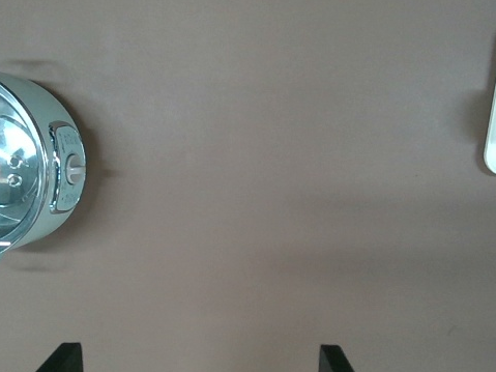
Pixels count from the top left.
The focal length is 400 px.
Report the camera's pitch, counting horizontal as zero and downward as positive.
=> 85 degrees
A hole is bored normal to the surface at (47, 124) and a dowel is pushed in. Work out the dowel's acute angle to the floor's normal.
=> 79 degrees
